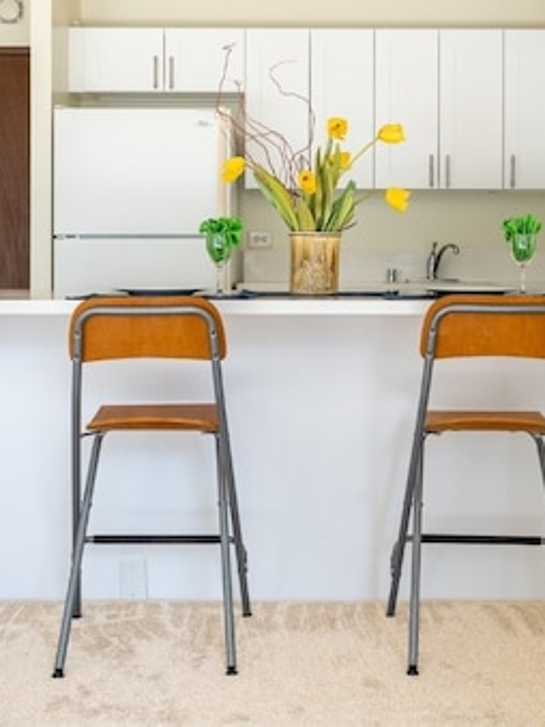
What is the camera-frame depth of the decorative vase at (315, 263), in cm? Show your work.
Edge pixels: (315, 231), (315, 294)
True size across the view: about 18.2 cm
Size in pixels = 294 - 231 = 63 px
Focal length: about 1080 px
Depth = focal length * true size / size in pixels = 1080 * 18.2 / 63 = 312.0 cm
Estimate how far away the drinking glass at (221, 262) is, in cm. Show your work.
Edge pixels: (215, 233), (228, 291)
True size across the view: about 16.3 cm
Size in pixels = sqrt((228 - 215)^2 + (291 - 233)^2) = 59 px
Depth = focal length * true size / size in pixels = 1080 * 16.3 / 59 = 298.4 cm
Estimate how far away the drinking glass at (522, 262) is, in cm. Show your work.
Edge pixels: (524, 233), (518, 292)
True size across the view: about 16.2 cm
Size in pixels = sqrt((524 - 518)^2 + (292 - 233)^2) = 59 px
Depth = focal length * true size / size in pixels = 1080 * 16.2 / 59 = 296.5 cm
